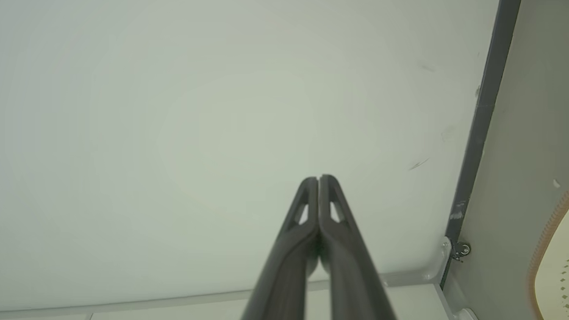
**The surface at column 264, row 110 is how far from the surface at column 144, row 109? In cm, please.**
around 24.9 cm

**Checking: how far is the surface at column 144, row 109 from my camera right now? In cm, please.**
around 65.1 cm

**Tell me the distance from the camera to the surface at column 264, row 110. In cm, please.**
around 66.5 cm

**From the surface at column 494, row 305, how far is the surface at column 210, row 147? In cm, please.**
around 83.8 cm

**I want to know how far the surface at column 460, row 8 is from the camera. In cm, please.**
around 56.7 cm

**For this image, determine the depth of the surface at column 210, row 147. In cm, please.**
around 70.9 cm

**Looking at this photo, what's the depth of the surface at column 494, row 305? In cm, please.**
around 74.8 cm

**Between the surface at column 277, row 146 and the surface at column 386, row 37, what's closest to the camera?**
the surface at column 386, row 37

